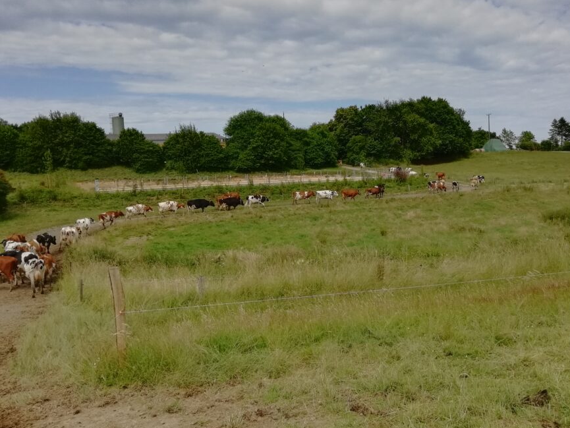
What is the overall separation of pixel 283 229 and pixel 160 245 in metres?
6.59

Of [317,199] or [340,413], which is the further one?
[317,199]

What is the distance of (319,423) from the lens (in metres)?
4.52

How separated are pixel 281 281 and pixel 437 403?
5.71 m

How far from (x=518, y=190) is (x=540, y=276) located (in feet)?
95.3

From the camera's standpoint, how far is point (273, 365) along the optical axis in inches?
228

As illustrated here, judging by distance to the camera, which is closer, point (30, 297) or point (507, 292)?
point (507, 292)

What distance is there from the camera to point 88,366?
6145mm

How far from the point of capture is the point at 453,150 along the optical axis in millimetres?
75368

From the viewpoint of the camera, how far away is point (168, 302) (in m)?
9.22

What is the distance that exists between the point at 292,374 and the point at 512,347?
2.94 meters

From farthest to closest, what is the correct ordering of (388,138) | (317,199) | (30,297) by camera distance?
(388,138)
(317,199)
(30,297)

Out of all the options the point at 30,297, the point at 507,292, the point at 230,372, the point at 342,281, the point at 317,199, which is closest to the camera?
the point at 230,372

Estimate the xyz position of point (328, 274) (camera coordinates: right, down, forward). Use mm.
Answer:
(1024, 1397, 10259)

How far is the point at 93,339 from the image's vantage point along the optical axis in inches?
272

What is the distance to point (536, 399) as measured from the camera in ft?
14.6

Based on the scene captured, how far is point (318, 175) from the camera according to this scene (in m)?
54.1

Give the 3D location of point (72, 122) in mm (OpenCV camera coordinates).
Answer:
(-25916, -11167, 54570)

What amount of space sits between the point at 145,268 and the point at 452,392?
38.6 feet

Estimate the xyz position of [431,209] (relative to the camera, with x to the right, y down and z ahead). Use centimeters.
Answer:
(993, -32, 2915)

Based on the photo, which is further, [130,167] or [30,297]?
[130,167]

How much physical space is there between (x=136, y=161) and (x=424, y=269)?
49.5 m

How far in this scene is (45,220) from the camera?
3020 cm
